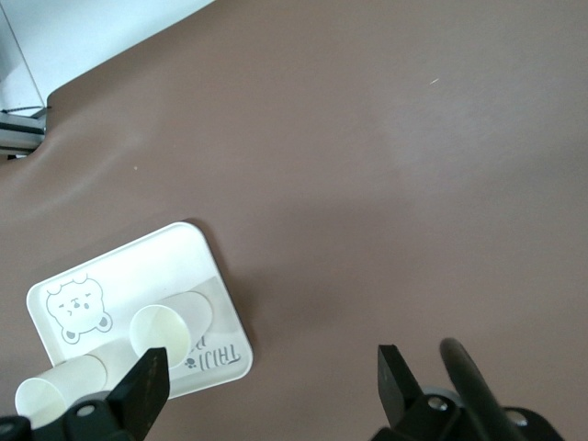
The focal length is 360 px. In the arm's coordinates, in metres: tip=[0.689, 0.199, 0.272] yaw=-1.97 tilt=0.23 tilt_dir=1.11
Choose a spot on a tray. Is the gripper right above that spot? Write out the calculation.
Tray: pixel (139, 266)
Where the gripper would land: (337, 248)
Gap right in the picture ≈ -0.270 m
Gap up in the picture ≈ -0.031 m
Picture right, in the arm's axes = (cos(yaw), sin(yaw)) = (cos(-1.97), sin(-1.97)) = (-0.389, -0.921)
Picture up, in the arm's axes = (-sin(yaw), cos(yaw)) = (0.921, -0.389)
Move = gap right * picture right + gap up * picture up = -0.270 * (-0.389, -0.921) + (-0.031) * (0.921, -0.389) = (0.076, 0.261) m
Target = tip + move = (0.689, 0.199) + (0.076, 0.261) = (0.765, 0.460) m
Length of the move = sqrt(0.076^2 + 0.261^2) = 0.272 m
Lined up (within 0.02 m)? 0.272 >= 0.02, so no
